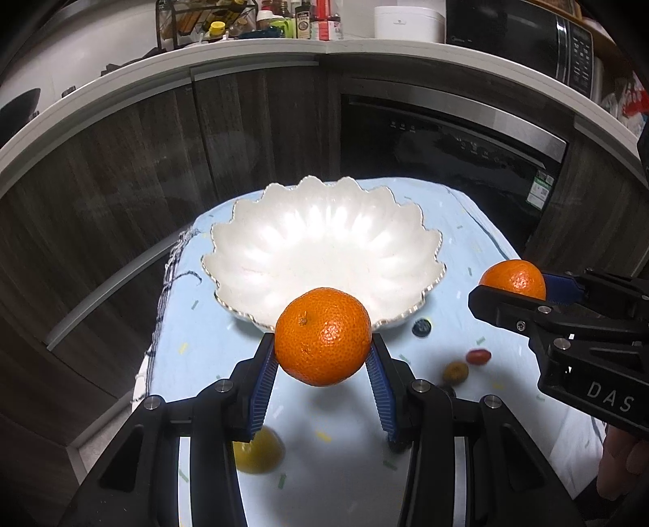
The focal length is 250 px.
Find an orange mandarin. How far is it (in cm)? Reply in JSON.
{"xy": [323, 337], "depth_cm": 9.9}
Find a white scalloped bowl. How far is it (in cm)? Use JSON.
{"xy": [325, 259], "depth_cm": 34.4}
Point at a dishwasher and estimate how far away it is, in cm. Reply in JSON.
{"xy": [446, 158], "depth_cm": 49.7}
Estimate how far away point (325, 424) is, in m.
0.20
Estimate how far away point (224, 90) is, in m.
0.39
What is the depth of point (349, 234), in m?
0.38
